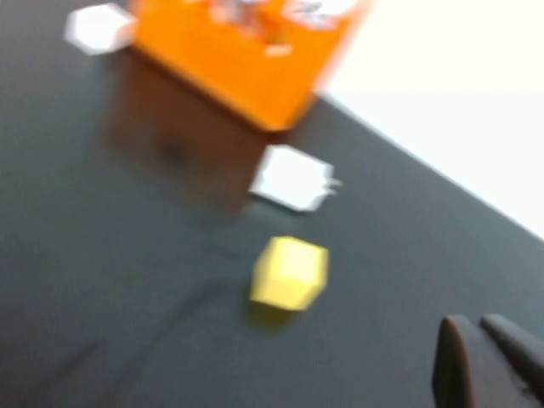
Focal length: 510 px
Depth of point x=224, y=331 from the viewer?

It's about 35.7 cm away.

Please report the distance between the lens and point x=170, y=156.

Somewhere near 44.8 cm.

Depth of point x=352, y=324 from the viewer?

It's about 40.9 cm away.

